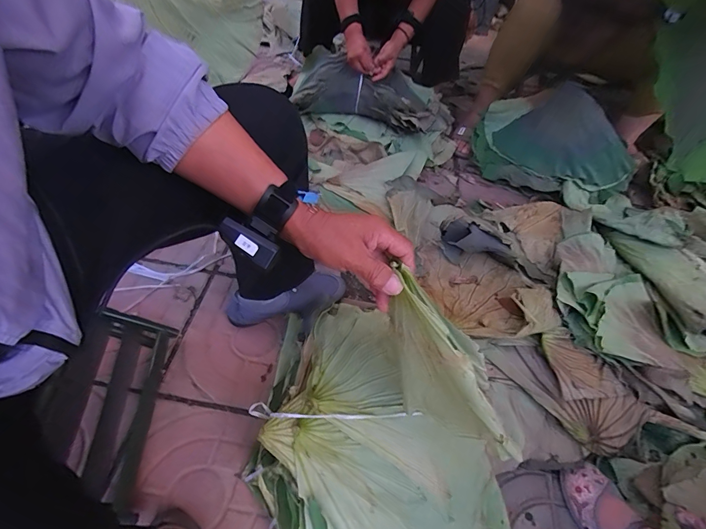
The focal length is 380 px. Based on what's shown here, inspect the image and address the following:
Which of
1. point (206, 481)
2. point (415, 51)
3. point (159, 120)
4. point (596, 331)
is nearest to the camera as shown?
point (159, 120)

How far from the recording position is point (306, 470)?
21.67 inches

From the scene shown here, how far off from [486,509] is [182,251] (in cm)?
86.4

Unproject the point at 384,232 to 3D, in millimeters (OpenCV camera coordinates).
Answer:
(34, -35, 413)

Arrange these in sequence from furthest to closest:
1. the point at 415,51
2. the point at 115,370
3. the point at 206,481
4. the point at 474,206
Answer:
the point at 415,51 > the point at 474,206 > the point at 115,370 > the point at 206,481

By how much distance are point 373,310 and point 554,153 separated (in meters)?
0.873

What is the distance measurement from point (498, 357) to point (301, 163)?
1.753ft

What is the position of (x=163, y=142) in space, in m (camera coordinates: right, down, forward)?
(-0.186, -0.120, 0.374)

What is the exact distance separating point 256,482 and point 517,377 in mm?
515

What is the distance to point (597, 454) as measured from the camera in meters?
0.732

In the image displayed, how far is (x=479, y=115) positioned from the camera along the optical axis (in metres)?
1.377

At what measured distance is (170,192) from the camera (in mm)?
476

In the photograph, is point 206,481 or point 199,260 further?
point 199,260

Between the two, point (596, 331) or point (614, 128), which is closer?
point (596, 331)

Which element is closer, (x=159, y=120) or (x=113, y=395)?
(x=159, y=120)

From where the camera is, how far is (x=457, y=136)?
1.421 m

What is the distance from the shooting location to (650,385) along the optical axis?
31.61 inches

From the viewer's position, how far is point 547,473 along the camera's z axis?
72.7cm

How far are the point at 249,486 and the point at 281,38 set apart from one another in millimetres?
1963

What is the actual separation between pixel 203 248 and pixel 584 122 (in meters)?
1.318

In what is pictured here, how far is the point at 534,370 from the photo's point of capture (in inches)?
29.37

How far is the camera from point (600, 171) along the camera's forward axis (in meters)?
1.259

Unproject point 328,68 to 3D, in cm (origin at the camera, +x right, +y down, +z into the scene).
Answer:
(-8.8, -70.5, 136.5)
